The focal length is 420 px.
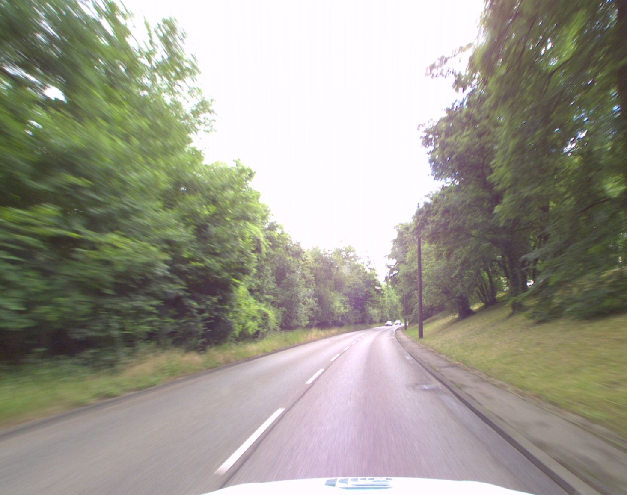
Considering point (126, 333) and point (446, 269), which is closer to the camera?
point (126, 333)

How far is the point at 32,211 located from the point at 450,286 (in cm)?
2877

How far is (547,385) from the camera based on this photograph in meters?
6.89

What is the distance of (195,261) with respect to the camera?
45.5 feet

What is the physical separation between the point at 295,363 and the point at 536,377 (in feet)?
30.2

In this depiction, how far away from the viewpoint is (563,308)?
12436 millimetres

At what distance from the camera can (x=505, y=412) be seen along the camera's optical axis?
572cm

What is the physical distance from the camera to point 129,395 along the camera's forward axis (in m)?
8.40

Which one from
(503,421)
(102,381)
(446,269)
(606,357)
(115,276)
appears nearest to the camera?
(503,421)

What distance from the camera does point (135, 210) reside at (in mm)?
9718

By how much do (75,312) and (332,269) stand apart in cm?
3662

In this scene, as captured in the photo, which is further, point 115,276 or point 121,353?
point 121,353

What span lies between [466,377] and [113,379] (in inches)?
314

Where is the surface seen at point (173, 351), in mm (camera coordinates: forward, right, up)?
(13809, -4567, -3426)

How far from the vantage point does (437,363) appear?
1269cm

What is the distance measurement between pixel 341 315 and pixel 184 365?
4588cm

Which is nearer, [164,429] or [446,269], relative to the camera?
[164,429]

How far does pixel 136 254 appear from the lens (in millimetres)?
8937

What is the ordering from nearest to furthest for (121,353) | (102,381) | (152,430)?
(152,430)
(102,381)
(121,353)

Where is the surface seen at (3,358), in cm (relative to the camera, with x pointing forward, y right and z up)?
(902, -640, -234)

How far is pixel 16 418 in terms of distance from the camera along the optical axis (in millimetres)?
6085

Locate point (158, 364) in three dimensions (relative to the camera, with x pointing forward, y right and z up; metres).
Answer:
(10.93, -4.02, -3.07)

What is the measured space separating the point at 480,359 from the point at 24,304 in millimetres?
11129
